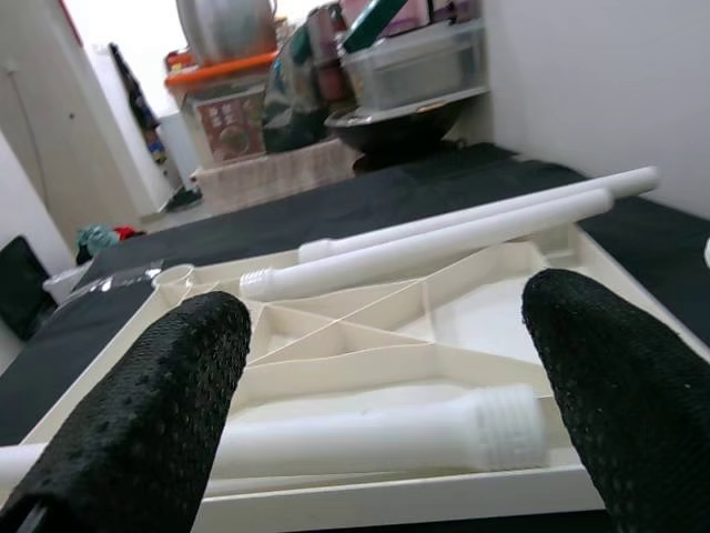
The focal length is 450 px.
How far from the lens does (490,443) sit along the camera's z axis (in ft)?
0.742

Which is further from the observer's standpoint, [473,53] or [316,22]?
[316,22]

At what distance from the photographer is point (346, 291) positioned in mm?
427

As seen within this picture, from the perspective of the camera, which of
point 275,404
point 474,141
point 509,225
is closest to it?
point 275,404

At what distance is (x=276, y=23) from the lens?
1.262m

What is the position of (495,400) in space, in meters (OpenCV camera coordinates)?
(0.071, 0.069, 0.236)

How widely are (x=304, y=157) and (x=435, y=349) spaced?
1014mm

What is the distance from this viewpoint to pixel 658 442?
0.202 ft

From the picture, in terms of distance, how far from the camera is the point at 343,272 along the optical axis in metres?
0.445

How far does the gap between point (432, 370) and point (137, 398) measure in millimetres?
279

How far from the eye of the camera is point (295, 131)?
1246 millimetres

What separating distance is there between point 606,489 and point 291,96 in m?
1.279

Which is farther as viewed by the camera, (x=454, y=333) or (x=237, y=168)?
(x=237, y=168)

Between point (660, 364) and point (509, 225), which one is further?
point (509, 225)

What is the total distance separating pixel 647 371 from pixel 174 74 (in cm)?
137.3

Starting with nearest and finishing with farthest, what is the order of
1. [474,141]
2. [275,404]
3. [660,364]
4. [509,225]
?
[660,364], [275,404], [509,225], [474,141]

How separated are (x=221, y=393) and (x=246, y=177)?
4.059 feet

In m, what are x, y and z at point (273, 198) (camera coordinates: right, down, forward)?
(-0.246, -0.198, 1.295)

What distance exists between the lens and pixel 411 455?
0.769 ft

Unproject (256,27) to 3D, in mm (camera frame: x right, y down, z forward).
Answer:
(-273, -636, 1191)

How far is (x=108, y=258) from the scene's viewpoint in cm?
77.9

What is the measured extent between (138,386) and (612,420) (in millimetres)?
72

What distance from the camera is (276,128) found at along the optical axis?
123.1 cm
